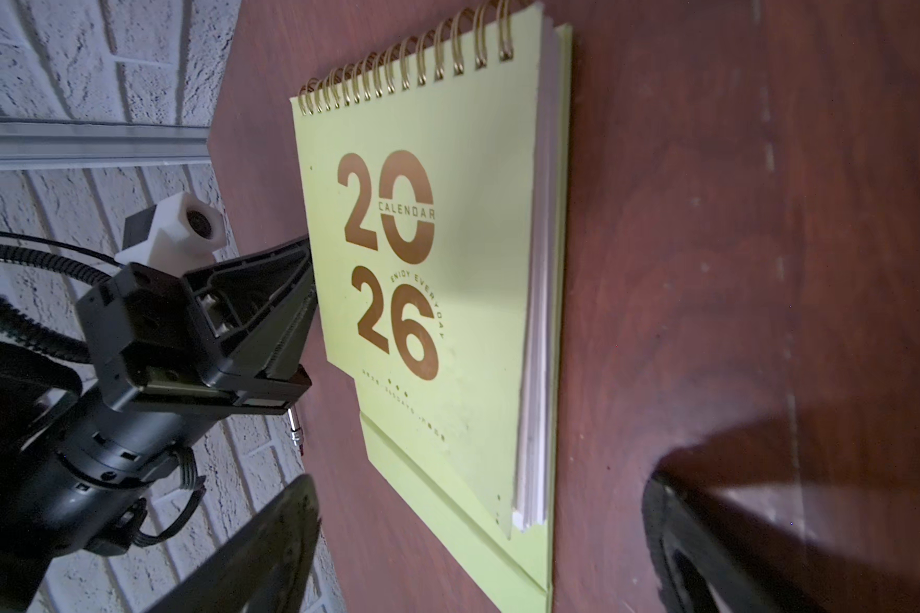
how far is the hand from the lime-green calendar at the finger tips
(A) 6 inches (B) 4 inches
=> (B) 4 inches
